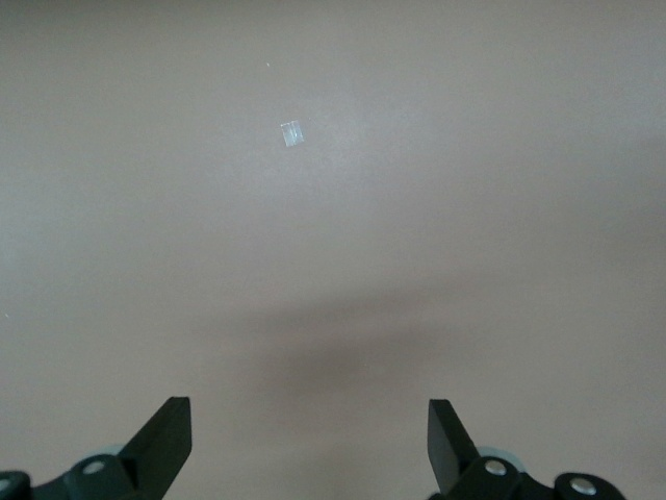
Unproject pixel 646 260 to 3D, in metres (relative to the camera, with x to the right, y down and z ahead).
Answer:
(0.421, 0.009, 0.542)

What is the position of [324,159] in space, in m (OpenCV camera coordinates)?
(-0.016, -0.125, 0.532)

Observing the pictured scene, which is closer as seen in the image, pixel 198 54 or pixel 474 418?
pixel 198 54

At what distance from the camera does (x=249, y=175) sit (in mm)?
536

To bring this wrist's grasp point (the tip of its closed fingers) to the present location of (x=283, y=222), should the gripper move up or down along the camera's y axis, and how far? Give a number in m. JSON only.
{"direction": "up", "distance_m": 0.105}

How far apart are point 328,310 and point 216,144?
0.268m

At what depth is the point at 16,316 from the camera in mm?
567

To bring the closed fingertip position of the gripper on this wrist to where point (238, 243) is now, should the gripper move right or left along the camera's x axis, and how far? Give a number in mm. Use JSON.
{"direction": "left", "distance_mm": 122}

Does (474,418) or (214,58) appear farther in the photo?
(474,418)

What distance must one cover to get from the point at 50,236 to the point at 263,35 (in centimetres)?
39.7

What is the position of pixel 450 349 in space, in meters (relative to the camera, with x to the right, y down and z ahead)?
(0.159, 0.132, 0.562)

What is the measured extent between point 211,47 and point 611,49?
0.510 meters

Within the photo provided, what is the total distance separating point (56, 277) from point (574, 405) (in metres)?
0.753

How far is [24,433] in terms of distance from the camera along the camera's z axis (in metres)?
0.589

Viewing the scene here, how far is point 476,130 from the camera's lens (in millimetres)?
524

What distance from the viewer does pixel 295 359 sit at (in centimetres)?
56.8

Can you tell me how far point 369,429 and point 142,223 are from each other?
43.1 cm

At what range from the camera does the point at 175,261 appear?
55.3cm

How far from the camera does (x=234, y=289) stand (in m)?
0.557

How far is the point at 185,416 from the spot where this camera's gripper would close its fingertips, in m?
0.048

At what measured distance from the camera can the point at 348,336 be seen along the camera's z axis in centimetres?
56.3

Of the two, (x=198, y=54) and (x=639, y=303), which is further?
(x=639, y=303)

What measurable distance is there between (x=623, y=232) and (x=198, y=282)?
0.582 m

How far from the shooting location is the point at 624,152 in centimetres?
52.5

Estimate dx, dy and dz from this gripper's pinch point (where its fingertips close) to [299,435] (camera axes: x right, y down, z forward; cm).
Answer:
(-4.3, 20.0, 41.8)
